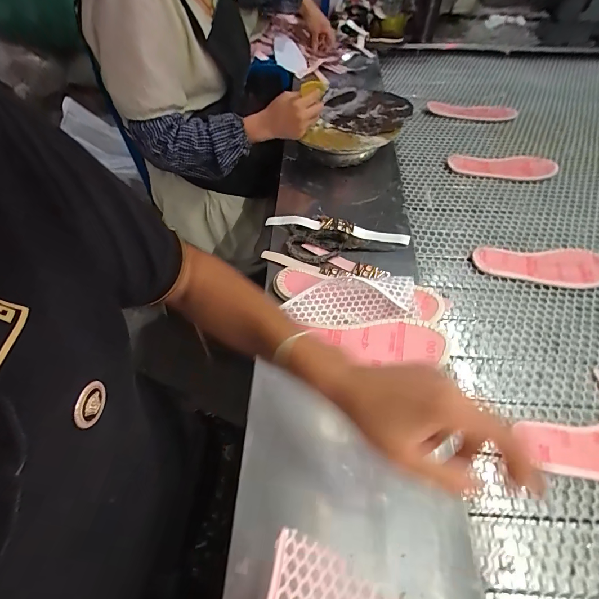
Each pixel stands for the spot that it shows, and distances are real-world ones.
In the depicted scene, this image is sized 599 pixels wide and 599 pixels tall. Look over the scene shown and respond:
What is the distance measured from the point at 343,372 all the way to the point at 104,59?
0.666 meters

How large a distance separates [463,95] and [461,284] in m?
0.815

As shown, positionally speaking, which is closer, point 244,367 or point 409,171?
point 409,171

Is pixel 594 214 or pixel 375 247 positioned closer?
pixel 375 247

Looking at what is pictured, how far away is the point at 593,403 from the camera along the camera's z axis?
451 millimetres

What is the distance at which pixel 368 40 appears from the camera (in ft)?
3.659

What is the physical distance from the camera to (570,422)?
1.428ft

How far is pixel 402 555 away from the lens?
34.4 centimetres

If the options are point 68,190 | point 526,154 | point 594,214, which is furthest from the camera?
point 526,154

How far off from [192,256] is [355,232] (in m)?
0.328

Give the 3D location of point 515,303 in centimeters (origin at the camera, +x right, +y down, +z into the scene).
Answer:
(35.3, 0.7, 55.0)

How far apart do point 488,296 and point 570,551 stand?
341 millimetres

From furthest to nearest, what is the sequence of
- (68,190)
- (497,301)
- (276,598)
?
(497,301) → (276,598) → (68,190)

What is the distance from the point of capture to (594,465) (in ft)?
1.321

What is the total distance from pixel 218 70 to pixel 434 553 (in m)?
0.832

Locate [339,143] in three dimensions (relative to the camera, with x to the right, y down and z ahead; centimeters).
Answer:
(7.8, -30.1, 65.1)

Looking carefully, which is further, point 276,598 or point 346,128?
point 346,128

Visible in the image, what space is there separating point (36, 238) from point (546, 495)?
0.535m

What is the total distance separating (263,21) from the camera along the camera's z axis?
38.72 inches

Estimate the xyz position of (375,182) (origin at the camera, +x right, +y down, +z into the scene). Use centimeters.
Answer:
(16.5, -25.4, 73.0)

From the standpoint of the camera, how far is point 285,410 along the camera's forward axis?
45.6 cm

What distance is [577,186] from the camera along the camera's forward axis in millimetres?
711

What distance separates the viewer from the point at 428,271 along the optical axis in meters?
0.590
